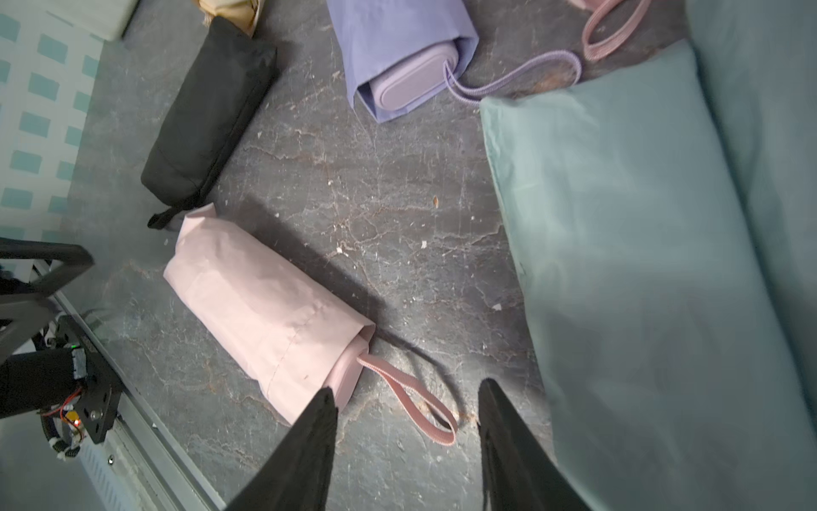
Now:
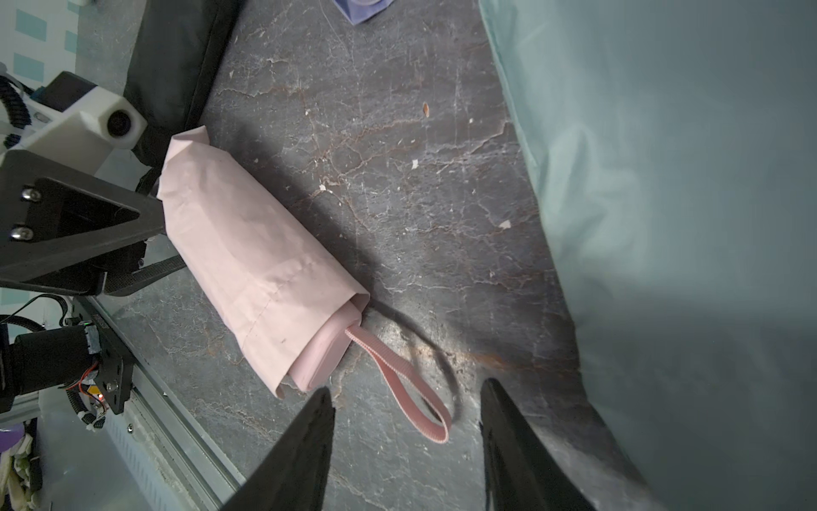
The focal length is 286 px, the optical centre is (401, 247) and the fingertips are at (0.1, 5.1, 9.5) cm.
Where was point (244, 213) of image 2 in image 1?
[258, 272]
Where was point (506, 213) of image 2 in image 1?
[498, 298]
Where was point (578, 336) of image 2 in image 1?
[551, 413]
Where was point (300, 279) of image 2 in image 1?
[314, 321]
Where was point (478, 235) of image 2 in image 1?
[475, 313]
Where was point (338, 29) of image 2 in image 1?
[364, 120]
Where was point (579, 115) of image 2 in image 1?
[555, 254]
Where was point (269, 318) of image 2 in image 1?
[291, 359]
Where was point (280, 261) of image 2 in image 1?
[295, 309]
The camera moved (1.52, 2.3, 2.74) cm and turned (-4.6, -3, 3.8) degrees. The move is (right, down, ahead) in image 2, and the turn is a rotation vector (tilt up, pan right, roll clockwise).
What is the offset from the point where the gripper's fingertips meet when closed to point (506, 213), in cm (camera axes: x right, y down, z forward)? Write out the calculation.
Same point in image 1: (498, 298)
Lens distortion: small, but non-square pixels can throw off triangulation
Estimated depth ≈ 12.4 cm
Right of the camera = (x - centre x) · depth / focal length = (506 - 401) · 12.4 / 286 = 4.6 cm
Down from the camera = (y - centre y) · depth / focal length = (213 - 247) · 12.4 / 286 = -1.5 cm
From the fingertips = (right, down, depth) - fingertips = (4.6, -1.5, 12.4) - (0.1, 5.1, 9.5) = (4.5, -6.6, 2.9) cm
Between the fingers? no
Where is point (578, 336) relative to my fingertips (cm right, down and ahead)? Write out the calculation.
Same point in image 1: (551, 413)
Lens distortion: small, but non-square pixels can throw off triangulation
Estimated depth ≈ 9.0 cm
Right of the camera ≈ 5.5 cm
Down from the camera ≈ 2.6 cm
From the fingertips = (right, down, depth) - fingertips = (5.5, 2.6, 9.0) - (0.1, 5.1, 9.5) = (5.4, -2.5, -0.5) cm
Between the fingers? no
